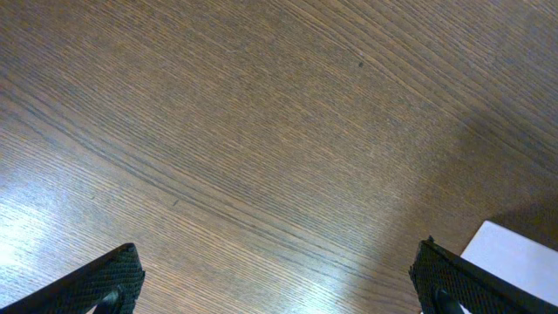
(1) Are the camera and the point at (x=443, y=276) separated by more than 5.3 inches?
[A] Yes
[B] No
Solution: [B] No
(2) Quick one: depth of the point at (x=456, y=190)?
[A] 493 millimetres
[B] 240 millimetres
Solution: [B] 240 millimetres
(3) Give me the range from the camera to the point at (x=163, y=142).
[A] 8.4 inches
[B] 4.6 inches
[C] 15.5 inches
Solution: [A] 8.4 inches
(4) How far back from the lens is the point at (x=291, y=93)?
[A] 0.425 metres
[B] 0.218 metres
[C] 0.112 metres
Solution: [B] 0.218 metres
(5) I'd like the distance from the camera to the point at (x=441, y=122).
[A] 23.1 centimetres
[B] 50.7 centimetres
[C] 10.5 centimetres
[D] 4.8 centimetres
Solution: [A] 23.1 centimetres
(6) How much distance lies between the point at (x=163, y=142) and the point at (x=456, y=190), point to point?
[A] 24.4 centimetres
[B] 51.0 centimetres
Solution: [A] 24.4 centimetres
